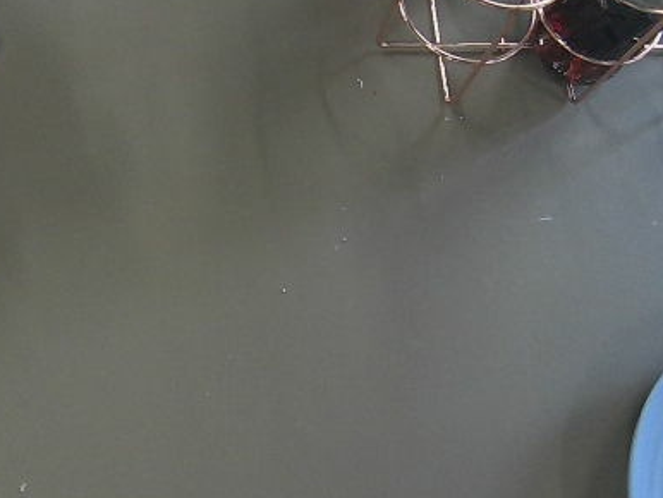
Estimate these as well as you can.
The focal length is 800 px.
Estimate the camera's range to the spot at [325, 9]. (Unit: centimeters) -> Maybe 51.8 centimeters.
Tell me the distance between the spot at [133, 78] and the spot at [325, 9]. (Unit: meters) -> Somewhere around 0.133 meters.
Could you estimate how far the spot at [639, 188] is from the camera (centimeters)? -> 52.4 centimeters from the camera.
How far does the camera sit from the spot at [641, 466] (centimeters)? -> Looks like 45.1 centimeters.
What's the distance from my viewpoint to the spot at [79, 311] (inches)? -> Approximately 17.3 inches.
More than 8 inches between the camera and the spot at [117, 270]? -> Yes
